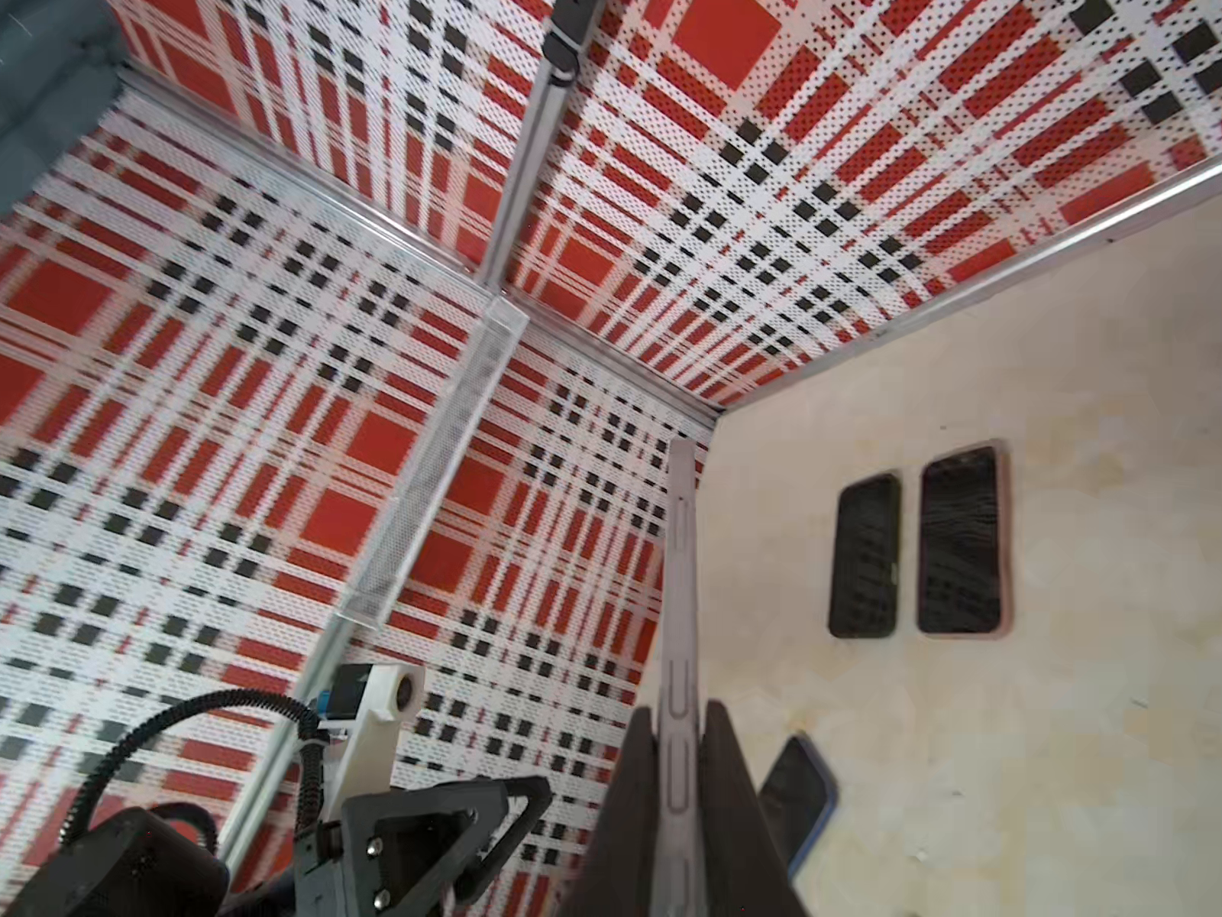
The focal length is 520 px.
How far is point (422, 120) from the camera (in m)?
0.602
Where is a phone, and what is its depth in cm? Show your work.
Position in the image: (961, 558)
Opposite edges: (963, 450), (963, 635)
Size in the image = 635 - 450 = 185 px
Physical size ≈ 14.7 cm
Distance from the camera = focal length · physical size / size in the image = 520 · 14.7 / 185 = 41.3 cm
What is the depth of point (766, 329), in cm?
76.8
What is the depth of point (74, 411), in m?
0.601
